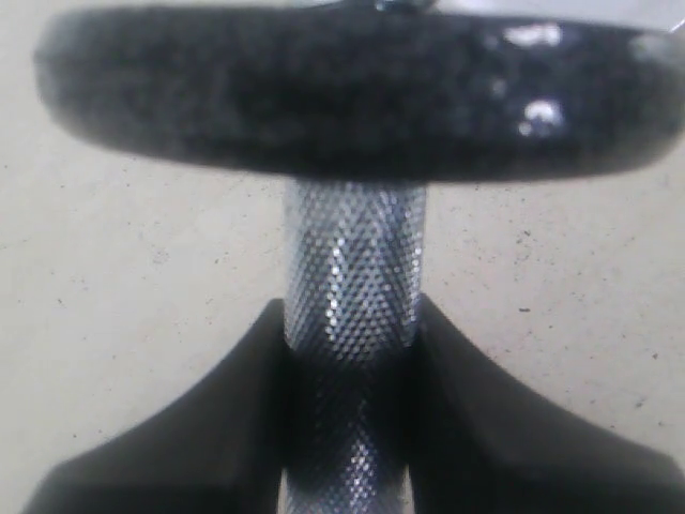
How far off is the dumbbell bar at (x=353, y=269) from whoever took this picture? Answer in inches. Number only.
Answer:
3.8
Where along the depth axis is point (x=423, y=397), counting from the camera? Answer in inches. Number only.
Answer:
3.9
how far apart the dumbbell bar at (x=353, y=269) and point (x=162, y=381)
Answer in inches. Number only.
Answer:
6.5
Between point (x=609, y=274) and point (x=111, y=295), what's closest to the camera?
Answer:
point (x=609, y=274)
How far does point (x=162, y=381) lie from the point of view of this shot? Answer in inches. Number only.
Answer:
9.1
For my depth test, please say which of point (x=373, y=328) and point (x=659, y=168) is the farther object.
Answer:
point (x=659, y=168)
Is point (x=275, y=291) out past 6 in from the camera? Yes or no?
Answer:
Yes.
